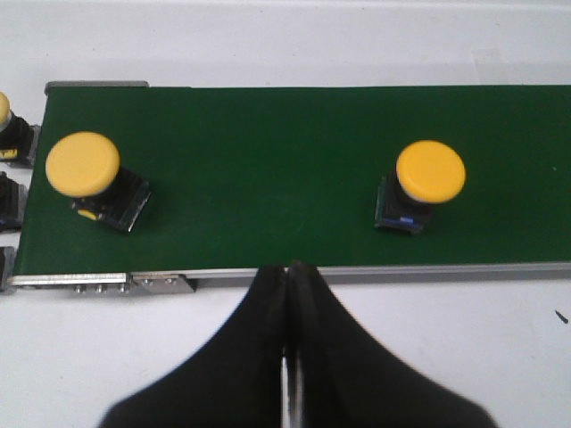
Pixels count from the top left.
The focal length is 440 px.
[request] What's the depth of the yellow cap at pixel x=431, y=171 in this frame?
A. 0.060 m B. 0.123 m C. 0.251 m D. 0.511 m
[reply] C
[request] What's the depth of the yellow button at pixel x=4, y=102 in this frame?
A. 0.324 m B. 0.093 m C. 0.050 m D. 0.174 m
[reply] A
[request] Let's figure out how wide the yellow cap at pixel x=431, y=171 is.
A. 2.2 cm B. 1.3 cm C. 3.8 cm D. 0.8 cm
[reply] C
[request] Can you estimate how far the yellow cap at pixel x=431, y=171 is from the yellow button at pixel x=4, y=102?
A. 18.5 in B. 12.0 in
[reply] B
